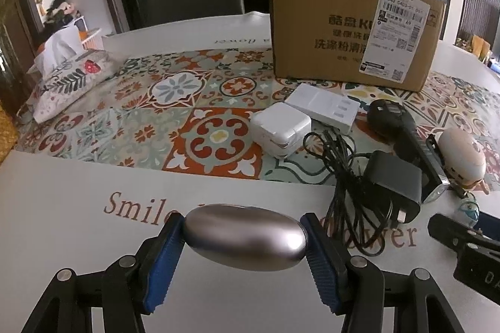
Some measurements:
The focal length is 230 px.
Question: If the robot shifts sideways to the camera's left, does it go toward or away from the floral pouch?
Answer: Toward

Question: Keeping the floral pouch visible while masking the white charger, from which side of the image should a card slide in: right or left?
Answer: Right

Question: Suppose the floral pouch and the white charger traded spots. Would the floral pouch then be farther from the camera than the white charger?
Answer: No

Question: Which would a lidar pulse from the camera bounce back from later: the floral pouch or the white charger?
Answer: The floral pouch

